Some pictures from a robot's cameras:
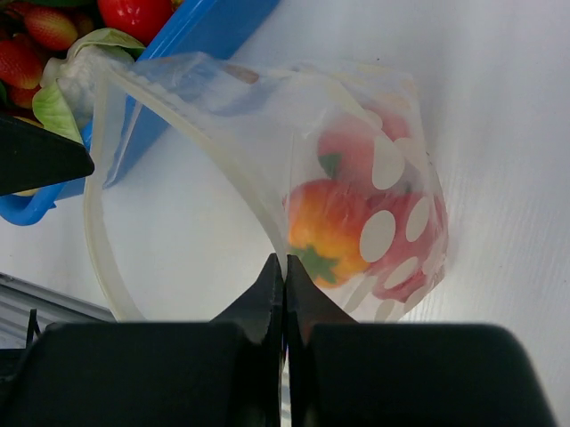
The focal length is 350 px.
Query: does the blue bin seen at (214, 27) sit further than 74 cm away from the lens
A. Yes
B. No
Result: B.
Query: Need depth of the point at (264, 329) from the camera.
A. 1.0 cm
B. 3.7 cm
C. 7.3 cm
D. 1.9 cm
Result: C.
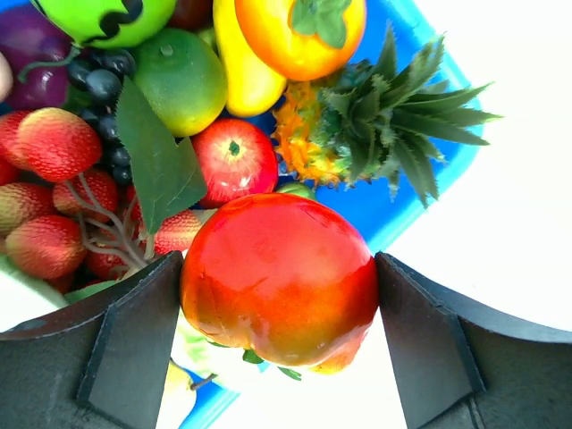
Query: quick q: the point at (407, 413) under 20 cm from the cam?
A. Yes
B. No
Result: A.
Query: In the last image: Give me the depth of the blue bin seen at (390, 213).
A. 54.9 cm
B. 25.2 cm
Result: B.
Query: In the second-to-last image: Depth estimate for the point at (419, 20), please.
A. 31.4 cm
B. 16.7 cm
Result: A.
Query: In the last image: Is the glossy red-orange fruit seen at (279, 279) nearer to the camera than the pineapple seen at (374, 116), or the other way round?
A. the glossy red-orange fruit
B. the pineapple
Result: A.
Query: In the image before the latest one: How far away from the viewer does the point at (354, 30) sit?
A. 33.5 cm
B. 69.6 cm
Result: A.
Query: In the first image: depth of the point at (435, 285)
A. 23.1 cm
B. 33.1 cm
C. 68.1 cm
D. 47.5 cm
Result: B.
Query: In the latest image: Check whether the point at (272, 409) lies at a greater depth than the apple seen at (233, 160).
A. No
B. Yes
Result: B.
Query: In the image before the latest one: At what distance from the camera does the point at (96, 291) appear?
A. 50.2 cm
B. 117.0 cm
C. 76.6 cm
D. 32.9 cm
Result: A.
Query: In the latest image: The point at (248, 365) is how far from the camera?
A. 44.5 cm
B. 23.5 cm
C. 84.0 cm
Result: B.
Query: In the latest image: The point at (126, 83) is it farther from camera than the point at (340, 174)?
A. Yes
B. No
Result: B.
